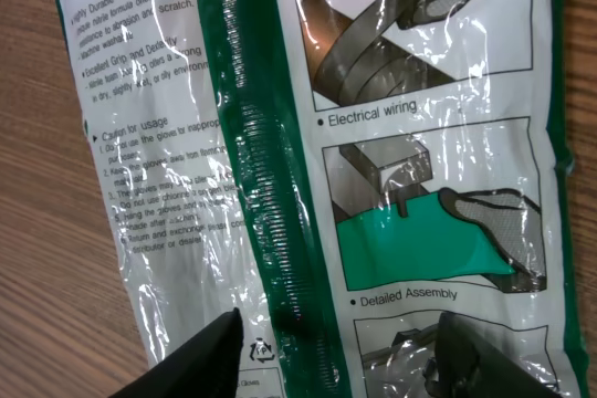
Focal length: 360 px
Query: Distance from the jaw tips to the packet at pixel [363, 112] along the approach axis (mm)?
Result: I'd say 15 mm.
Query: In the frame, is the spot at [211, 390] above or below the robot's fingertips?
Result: The spot at [211, 390] appears below the robot's fingertips in the frame.
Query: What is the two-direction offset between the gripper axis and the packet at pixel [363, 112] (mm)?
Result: You'd move 6 mm to the right and 54 mm up.
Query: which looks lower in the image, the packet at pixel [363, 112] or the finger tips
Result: In the image, the finger tips appear lower than the packet at pixel [363, 112].
